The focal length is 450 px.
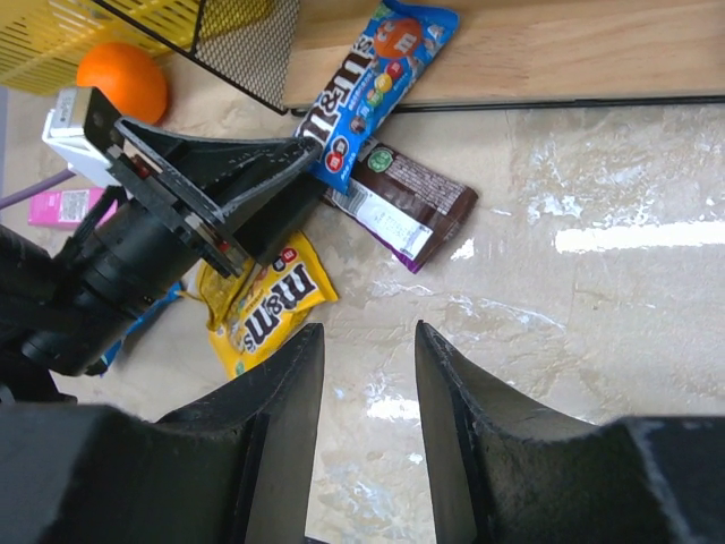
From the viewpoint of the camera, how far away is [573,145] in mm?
251

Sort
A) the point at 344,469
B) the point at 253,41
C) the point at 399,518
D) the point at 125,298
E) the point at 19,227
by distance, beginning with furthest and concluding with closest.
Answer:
1. the point at 19,227
2. the point at 253,41
3. the point at 344,469
4. the point at 399,518
5. the point at 125,298

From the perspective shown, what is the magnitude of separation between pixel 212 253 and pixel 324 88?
0.13 meters

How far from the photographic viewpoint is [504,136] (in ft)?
0.89

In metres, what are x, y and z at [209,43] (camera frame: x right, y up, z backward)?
(-0.152, 0.219, -0.412)

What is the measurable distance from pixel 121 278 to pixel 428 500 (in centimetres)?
23.3

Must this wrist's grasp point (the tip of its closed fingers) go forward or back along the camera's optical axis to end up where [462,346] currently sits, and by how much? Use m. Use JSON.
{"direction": "forward", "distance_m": 0.128}

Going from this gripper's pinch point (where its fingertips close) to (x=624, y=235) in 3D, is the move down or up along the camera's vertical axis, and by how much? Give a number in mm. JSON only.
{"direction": "up", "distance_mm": 41}

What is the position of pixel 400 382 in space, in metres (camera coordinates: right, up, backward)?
(0.019, -0.069, -0.297)

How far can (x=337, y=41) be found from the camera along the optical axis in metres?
0.32

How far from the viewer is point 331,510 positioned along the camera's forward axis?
0.32 metres

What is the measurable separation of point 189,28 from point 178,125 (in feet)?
0.29

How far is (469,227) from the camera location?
0.917 ft

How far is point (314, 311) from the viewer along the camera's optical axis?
336 millimetres

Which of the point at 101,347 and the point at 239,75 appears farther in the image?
the point at 239,75

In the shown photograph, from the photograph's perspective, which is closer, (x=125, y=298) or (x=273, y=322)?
(x=125, y=298)

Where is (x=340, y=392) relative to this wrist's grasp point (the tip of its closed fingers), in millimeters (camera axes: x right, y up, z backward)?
(-21, -64, -172)

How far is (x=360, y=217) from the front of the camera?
301 mm

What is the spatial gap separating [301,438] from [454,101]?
0.24 m

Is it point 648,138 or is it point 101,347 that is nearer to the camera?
point 648,138

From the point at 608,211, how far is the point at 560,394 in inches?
4.11

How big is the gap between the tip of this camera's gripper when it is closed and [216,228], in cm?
14.4

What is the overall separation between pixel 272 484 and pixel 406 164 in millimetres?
247

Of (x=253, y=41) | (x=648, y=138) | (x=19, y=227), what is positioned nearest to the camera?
(x=648, y=138)

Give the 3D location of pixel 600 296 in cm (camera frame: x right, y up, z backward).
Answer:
(12.4, -0.9, -24.0)

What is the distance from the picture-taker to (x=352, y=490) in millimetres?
312

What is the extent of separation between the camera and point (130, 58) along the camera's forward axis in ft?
1.30
